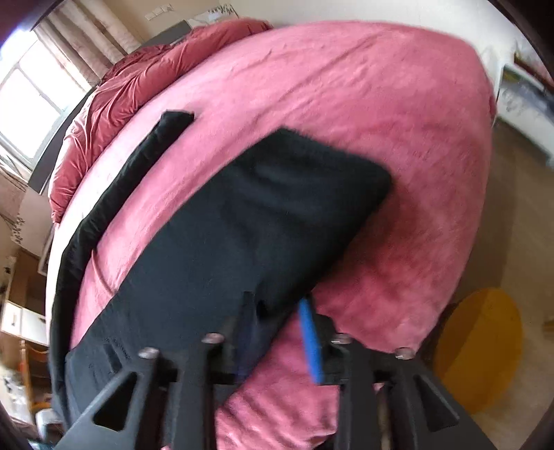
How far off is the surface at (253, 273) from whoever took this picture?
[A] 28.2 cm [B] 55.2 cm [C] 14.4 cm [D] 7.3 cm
C
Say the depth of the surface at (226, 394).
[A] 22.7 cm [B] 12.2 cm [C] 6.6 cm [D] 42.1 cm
B
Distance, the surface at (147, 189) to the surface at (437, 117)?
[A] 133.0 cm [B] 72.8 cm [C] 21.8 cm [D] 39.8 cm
D
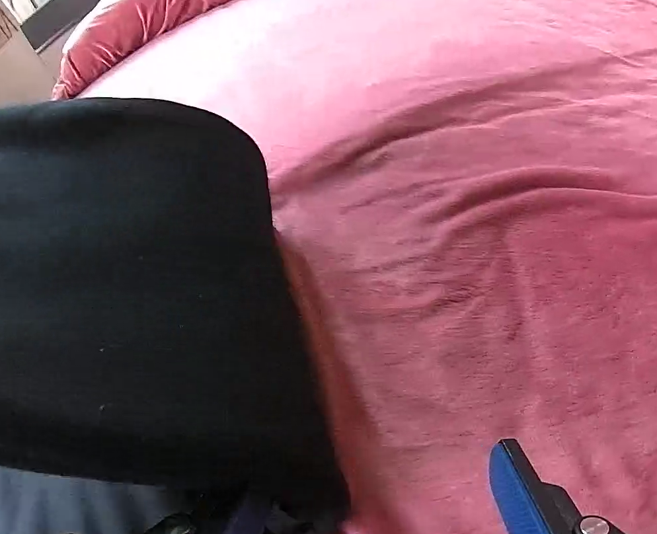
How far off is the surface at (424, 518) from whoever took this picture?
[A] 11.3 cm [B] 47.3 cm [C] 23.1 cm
A
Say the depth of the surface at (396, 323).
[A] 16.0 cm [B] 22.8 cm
A
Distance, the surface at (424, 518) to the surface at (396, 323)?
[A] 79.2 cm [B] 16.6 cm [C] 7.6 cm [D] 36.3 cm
C
